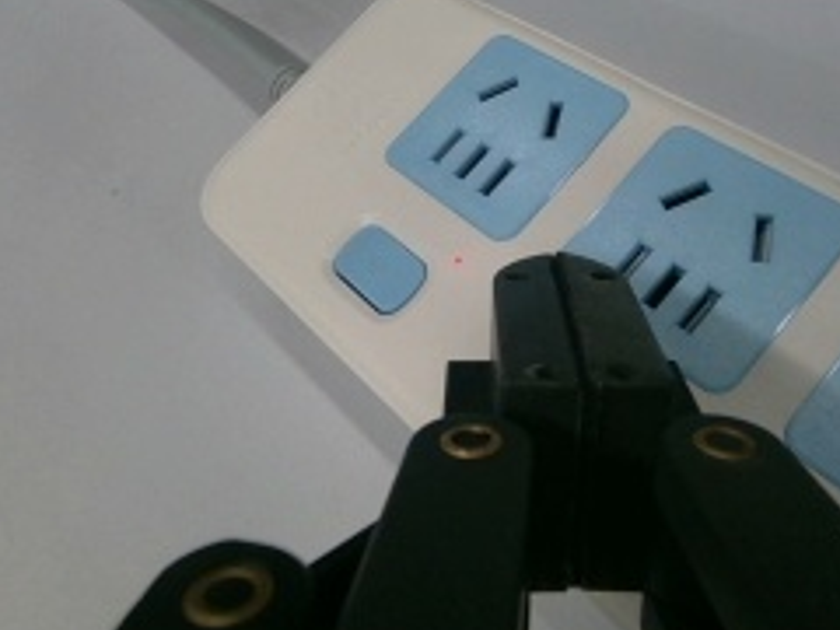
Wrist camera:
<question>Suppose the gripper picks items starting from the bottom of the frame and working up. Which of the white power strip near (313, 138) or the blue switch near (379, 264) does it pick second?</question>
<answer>The white power strip.</answer>
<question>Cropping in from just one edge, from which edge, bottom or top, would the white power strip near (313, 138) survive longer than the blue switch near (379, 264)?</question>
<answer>Bottom.</answer>
